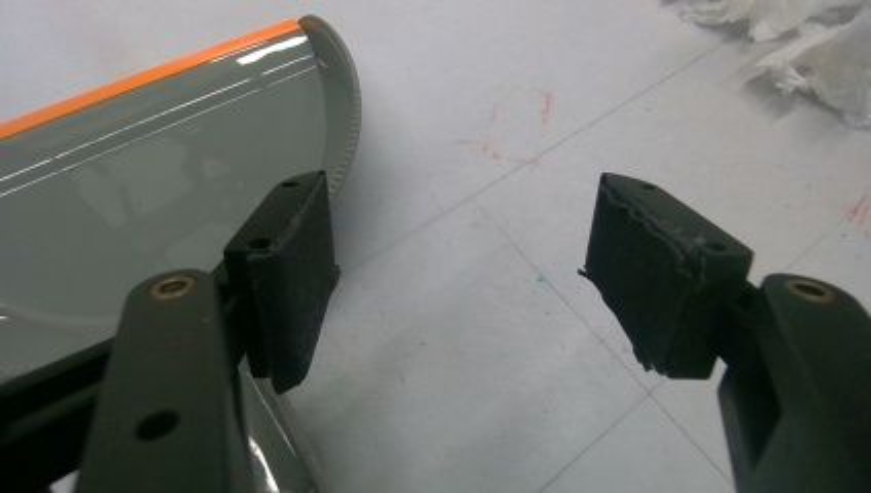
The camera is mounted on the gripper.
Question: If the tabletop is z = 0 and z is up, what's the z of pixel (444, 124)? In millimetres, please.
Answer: 0 millimeters

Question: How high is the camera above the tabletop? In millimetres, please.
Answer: 145 millimeters

